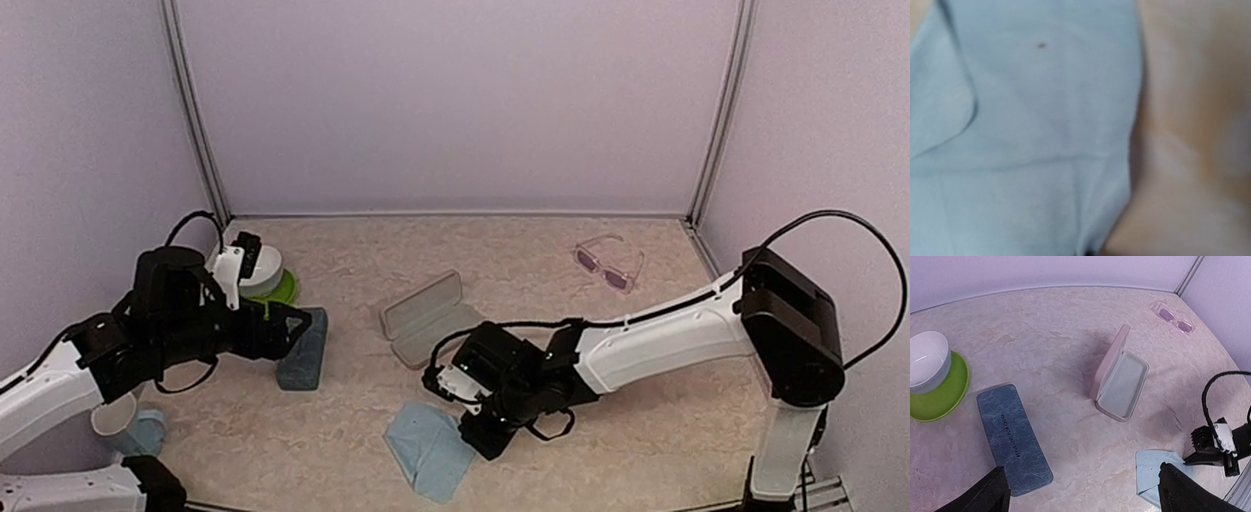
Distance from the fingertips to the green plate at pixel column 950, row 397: 286 mm.
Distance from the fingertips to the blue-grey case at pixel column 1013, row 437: 174 mm.
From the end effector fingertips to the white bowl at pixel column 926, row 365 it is 349 mm.
